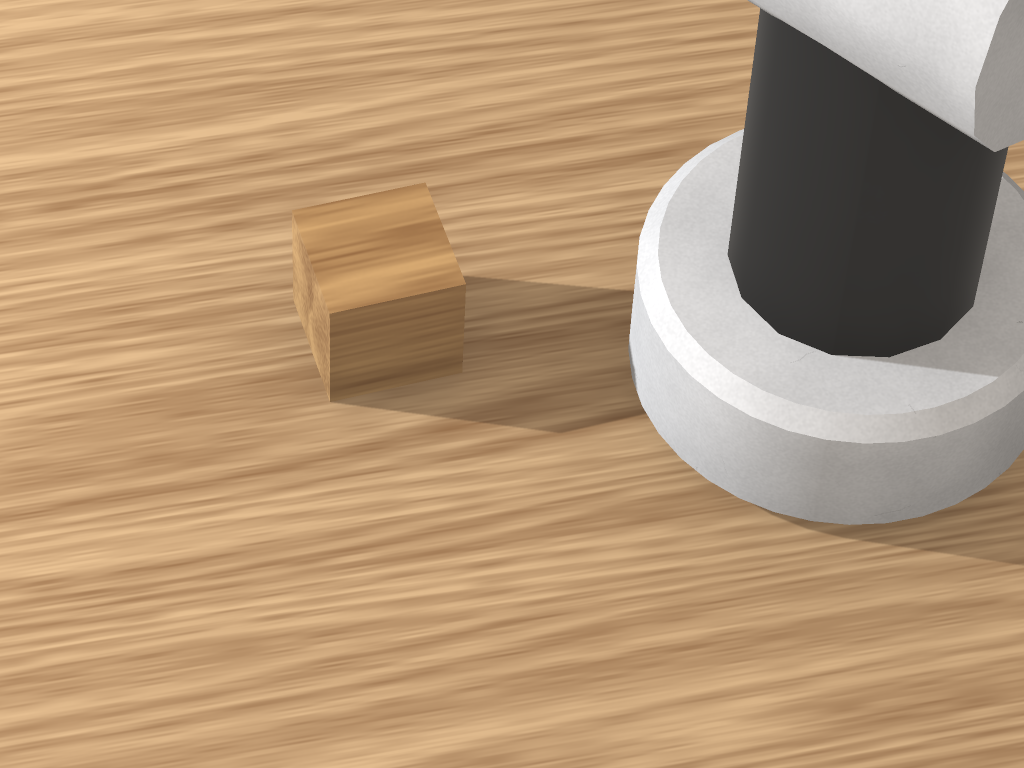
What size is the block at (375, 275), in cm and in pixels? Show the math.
Actual span ≈ 4.0 cm
Endpoints: (358, 196), (400, 385)
Span in pixels = √((400 − 358)² + (385 − 196)²) = 194 px
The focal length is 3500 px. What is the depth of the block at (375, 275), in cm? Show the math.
Depth = focal length × actual span / span in pixels = 3500 × 4.0 / 194 = 72.2 cm
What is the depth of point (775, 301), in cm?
69.5
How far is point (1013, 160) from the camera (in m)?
0.78
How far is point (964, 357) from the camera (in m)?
0.70
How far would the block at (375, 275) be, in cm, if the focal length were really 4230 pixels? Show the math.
Depth = focal length × actual span / span in pixels = 4230 × 4.0 / 194 = 87.2 cm
